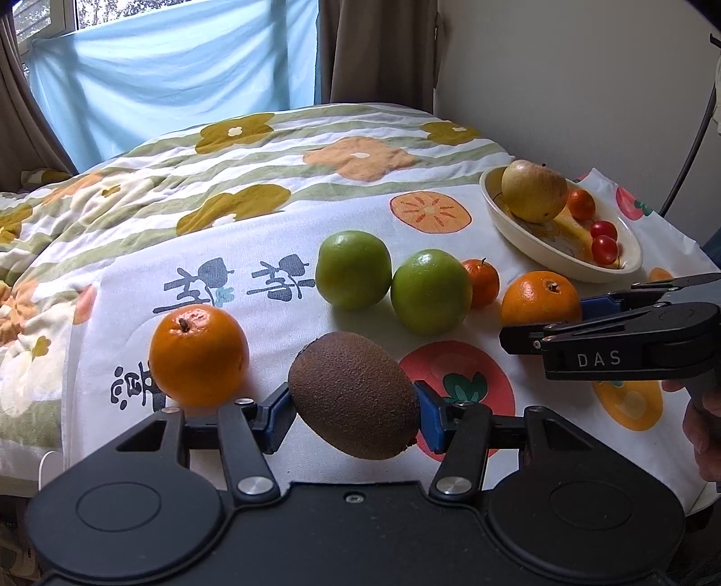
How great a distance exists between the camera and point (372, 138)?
909mm

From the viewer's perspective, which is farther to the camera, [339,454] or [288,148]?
[288,148]

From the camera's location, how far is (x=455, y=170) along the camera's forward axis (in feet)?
2.597

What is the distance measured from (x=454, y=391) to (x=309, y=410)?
10.6 centimetres

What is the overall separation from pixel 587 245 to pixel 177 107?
60.04 inches

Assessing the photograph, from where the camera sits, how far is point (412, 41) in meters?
1.105

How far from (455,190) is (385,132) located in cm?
71.6

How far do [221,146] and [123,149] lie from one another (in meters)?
0.685

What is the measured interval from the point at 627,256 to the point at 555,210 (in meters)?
0.103

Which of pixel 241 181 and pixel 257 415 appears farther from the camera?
pixel 241 181

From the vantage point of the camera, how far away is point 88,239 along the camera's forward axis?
614 mm

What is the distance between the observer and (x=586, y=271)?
23.5 centimetres

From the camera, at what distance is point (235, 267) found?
0.876 ft

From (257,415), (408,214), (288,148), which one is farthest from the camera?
(288,148)

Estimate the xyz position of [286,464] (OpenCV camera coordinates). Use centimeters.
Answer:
(-3.7, 8.1, 16.6)

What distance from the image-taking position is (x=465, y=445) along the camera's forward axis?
3.07 inches

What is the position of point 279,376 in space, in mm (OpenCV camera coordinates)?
(-46, 39, 202)

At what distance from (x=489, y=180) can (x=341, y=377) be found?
0.995ft

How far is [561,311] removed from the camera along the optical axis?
18.1 cm

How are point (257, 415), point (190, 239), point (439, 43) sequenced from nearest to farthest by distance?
point (257, 415) → point (190, 239) → point (439, 43)

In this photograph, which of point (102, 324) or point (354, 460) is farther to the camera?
point (102, 324)

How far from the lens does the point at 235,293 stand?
0.247 meters

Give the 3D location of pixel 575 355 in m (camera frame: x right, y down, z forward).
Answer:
(0.094, 0.018, 0.120)
